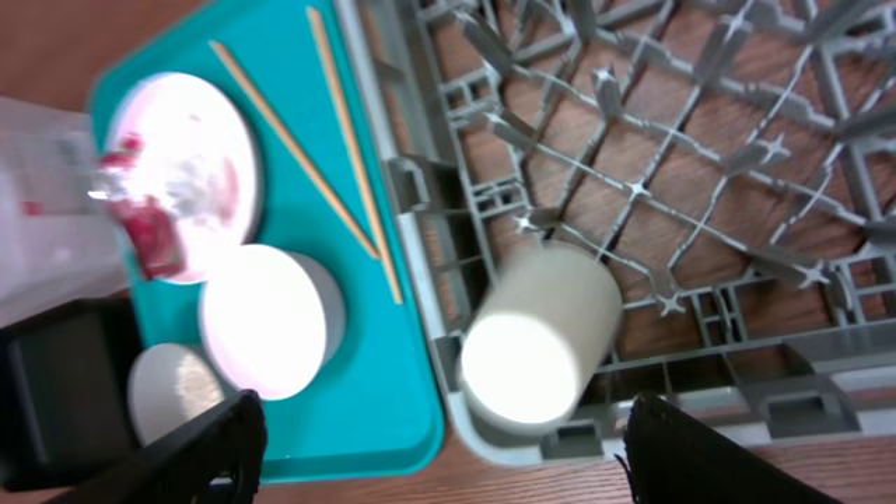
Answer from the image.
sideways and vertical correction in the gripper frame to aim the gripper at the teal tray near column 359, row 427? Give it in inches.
Left 2.8 in; down 8.7 in
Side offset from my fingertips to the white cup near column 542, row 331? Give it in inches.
Right 1.7 in
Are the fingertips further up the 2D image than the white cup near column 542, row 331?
No
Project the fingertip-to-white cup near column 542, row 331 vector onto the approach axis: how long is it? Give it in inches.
3.8 in
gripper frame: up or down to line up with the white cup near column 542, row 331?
Down
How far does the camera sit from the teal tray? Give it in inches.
14.9 in
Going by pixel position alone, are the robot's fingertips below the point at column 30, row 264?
Yes
